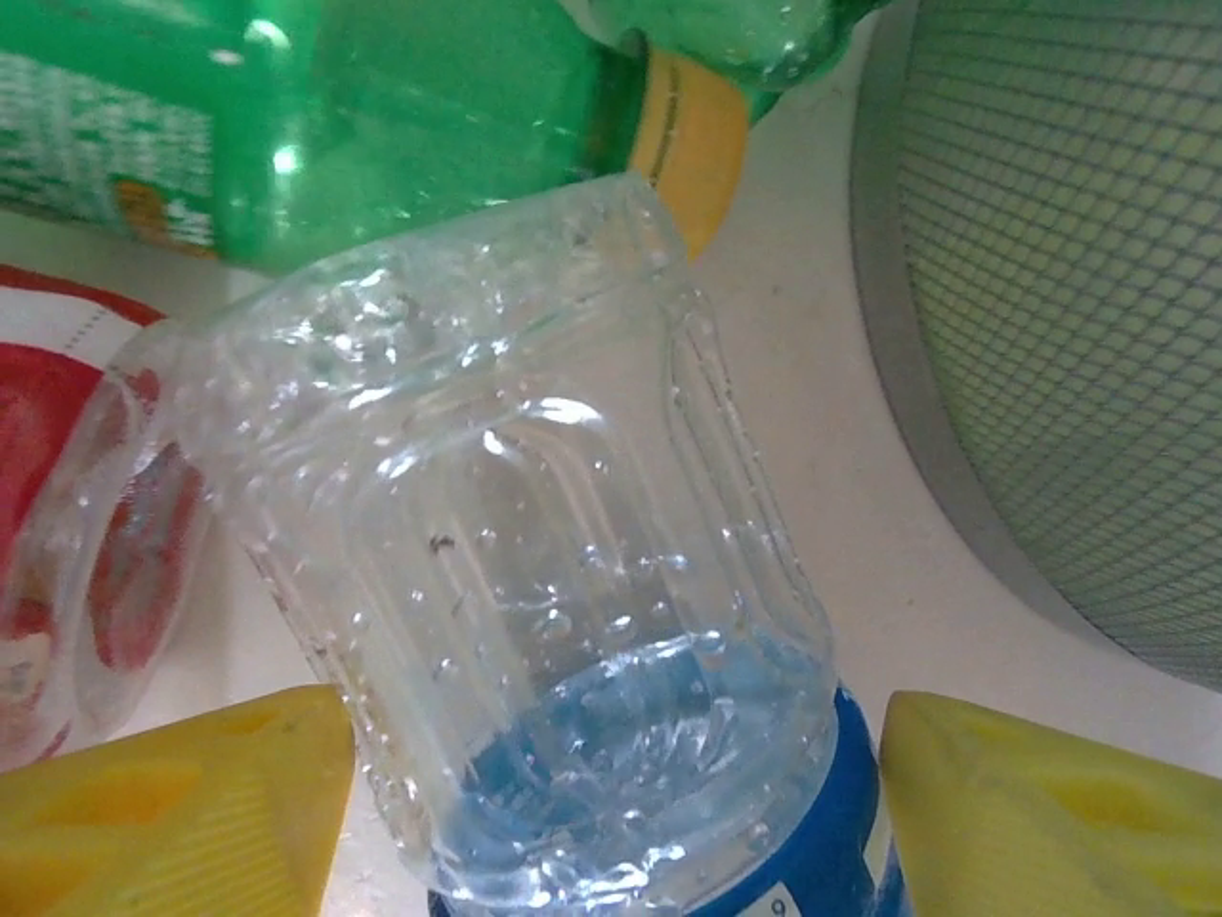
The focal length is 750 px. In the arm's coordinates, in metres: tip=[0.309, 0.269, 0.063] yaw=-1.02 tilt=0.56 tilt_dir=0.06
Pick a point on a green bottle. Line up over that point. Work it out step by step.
Green bottle: at (264, 134)
Spot straight below the gripper: (618, 726)
Error right in the picture: about -0.041 m
Error up in the picture: about 0.066 m
Picture right, in the arm's axes = (cos(yaw), sin(yaw)) = (cos(-1.02), sin(-1.02)) = (0.523, -0.852)
Picture up, in the arm's axes = (-sin(yaw), cos(yaw)) = (0.852, 0.523)
Move = error right * picture right + error up * picture up = -0.041 * (0.523, -0.852) + 0.066 * (0.852, 0.523) = (0.035, 0.069) m
Goal = tip + move = (0.309, 0.269) + (0.035, 0.069) = (0.344, 0.338) m
Length of the move = sqrt(0.035^2 + 0.069^2) = 0.077 m
Lined up already (within 0.02 m)? 0.077 >= 0.02, so no
